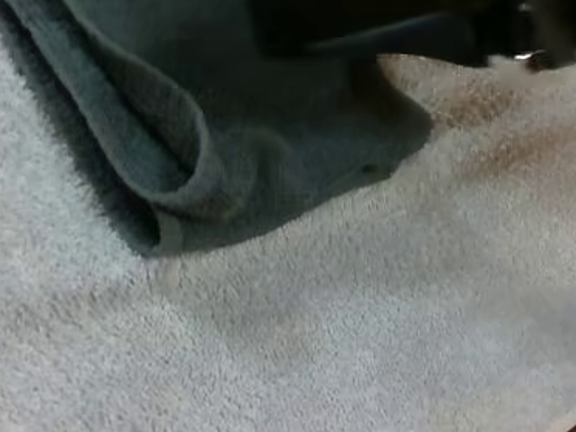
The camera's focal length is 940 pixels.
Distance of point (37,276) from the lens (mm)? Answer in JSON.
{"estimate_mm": 317}
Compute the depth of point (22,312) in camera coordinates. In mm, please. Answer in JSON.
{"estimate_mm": 310}
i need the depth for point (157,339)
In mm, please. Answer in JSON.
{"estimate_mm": 331}
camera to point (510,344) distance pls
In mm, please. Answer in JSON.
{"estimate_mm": 423}
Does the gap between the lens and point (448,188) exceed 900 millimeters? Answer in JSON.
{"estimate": false}
